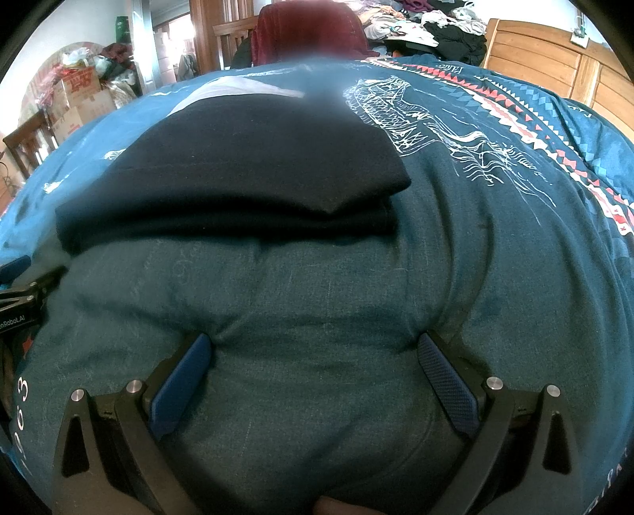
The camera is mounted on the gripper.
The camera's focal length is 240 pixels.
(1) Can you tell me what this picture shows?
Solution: A gripper with two blue-padded fingers is held over a bed with a patterned blue-green cover, on which a folded black cloth lies, with wooden furniture and piles of clothes and other items in the background.
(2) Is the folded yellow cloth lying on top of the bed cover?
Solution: The folded cloth on the bed cover is black, not yellow.
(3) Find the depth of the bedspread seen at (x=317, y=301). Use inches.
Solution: 3.7 inches
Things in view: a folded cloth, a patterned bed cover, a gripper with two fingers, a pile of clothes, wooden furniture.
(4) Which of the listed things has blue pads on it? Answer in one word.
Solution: Gripper
